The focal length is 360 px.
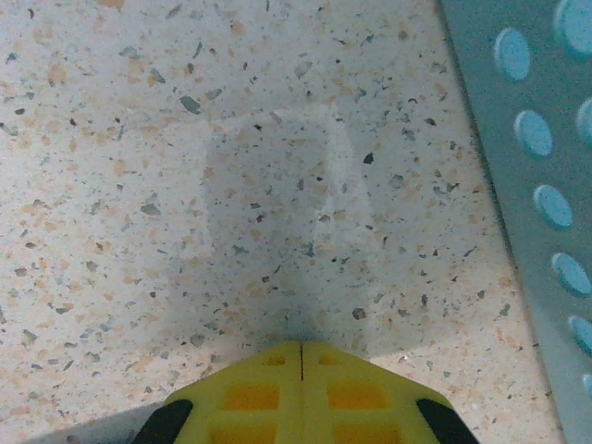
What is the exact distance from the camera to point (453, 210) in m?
0.09

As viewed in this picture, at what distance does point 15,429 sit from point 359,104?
118 mm

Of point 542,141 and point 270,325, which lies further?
point 270,325

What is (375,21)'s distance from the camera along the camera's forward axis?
82 mm

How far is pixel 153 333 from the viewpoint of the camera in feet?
0.29

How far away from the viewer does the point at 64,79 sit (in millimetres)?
79

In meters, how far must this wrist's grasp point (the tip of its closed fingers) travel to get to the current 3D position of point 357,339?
0.01

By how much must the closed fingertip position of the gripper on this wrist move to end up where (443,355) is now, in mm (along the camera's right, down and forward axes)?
(38, 1, 4)

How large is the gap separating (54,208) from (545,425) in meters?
0.14

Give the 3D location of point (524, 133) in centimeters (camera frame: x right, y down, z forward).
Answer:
(4.4, -1.8, 6.9)

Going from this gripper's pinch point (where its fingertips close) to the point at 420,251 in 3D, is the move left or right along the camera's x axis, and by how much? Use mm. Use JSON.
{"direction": "right", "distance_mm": 30}

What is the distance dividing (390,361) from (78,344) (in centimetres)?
8.0

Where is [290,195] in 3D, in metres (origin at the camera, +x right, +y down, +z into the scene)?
(-0.002, -0.007, 0.087)

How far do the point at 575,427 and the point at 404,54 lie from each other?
105mm

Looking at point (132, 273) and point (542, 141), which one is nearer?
point (542, 141)

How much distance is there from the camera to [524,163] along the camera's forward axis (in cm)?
7.2

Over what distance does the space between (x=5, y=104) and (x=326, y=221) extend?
0.08 meters

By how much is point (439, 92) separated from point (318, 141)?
0.03m

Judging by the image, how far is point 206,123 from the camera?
8.3 cm

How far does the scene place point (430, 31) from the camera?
8.3 cm

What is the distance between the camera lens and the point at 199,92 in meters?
0.08

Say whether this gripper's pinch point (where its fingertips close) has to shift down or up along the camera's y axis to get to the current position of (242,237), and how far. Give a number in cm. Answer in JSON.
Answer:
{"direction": "up", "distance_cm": 3.2}

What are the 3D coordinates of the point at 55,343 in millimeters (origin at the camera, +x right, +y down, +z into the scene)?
(-60, 29, 89)

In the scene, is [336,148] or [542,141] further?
[336,148]

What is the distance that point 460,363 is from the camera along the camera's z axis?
98 mm
